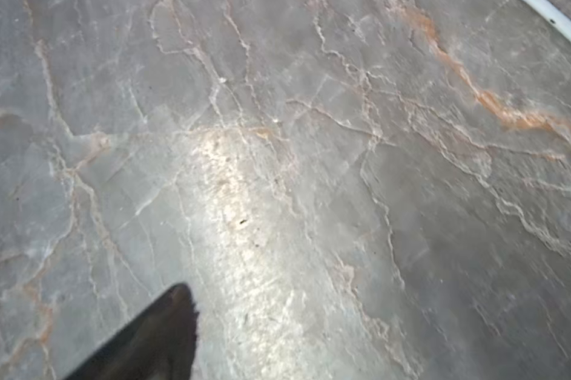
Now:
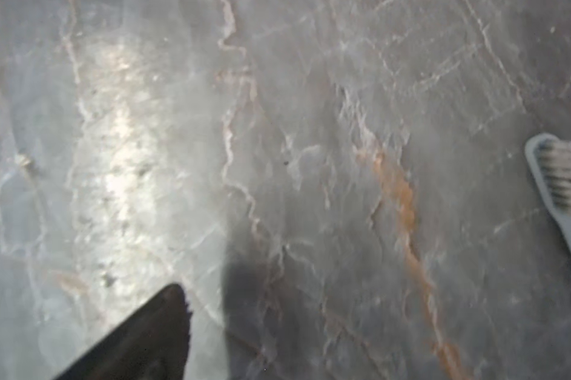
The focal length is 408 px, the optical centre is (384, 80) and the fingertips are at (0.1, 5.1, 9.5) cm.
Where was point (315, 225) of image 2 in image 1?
[380, 56]
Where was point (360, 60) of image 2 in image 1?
out of view
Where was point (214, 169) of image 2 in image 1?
[317, 48]
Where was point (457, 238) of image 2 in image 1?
[464, 32]
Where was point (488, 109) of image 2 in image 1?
out of view
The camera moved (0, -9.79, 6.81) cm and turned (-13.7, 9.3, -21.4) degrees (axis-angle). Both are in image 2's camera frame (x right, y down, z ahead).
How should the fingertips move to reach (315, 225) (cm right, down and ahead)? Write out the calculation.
Same point in image 1: (380, 56)
Lens distortion: small
Without the rotation = (380, 56) rotated by (13.7, -9.3, 21.4) degrees = (341, -57)
Shift in y = -57 − 225 = -282 px
Pixels from centre = -57 − 80 = -137 px
Depth = (focal length × move down − pixels from centre × move ahead) / shift = (408 × (-9.79) − (-137) × 6.81) / (-282) = (-3994.32 − (-932.97)) / (-282) = -3061.35 / (-282) = 10.9 cm
Right of the camera ≈ -1.8 cm
Down from the camera ≈ 3.6 cm
From the fingertips = (right, down, depth) − fingertips = (-1.8, 3.6, 10.9) − (0.1, 5.1, 9.5) = (-1.9, -1.5, 1.4) cm
Would the fingertips close on that exact spot? no
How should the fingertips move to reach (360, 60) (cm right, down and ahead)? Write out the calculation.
Same point in image 1: out of view, so can't triangulate
Depth by eye ≈ 11.6 cm
Right of the camera = (x − centre x) × depth / focal length = (360 − 384) × 11.6 / 408 = -0.7 cm
Down from the camera = (y − centre y) × depth / focal length = (60 − 80) × 11.6 / 408 = -0.6 cm
From the fingertips = (right, down, depth) − fingertips = (-0.7, -0.6, 11.6) − (0.1, 5.1, 9.5) = (-0.8, -5.7, 2.1) cm
Would the fingertips close on that exact spot? no
